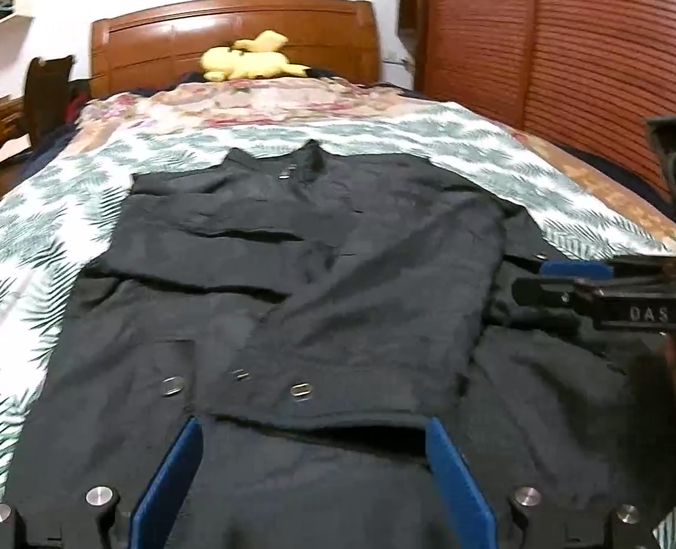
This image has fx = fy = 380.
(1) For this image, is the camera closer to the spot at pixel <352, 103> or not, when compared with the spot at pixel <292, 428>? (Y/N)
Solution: N
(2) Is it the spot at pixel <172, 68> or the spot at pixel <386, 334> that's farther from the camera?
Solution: The spot at pixel <172, 68>
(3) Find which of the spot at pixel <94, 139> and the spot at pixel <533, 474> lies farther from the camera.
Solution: The spot at pixel <94, 139>
